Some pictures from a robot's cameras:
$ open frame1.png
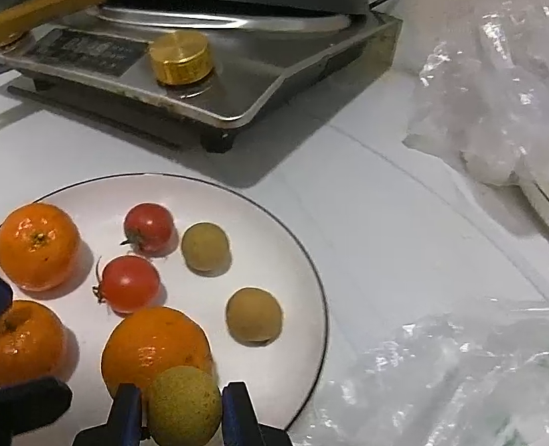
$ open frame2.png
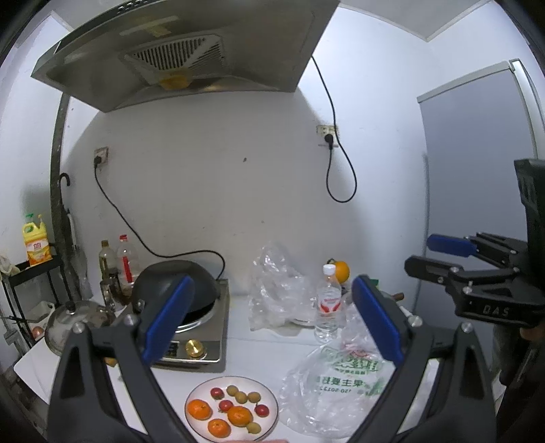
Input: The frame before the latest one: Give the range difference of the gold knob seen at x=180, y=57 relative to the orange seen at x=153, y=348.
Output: About 3.8 inches
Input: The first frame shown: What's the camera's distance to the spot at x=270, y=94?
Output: About 9.8 inches
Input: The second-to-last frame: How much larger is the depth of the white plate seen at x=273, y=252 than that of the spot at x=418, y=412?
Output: About 1.7 inches
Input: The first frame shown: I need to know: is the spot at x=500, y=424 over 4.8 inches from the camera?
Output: Yep
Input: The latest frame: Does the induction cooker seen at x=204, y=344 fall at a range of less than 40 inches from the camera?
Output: Yep
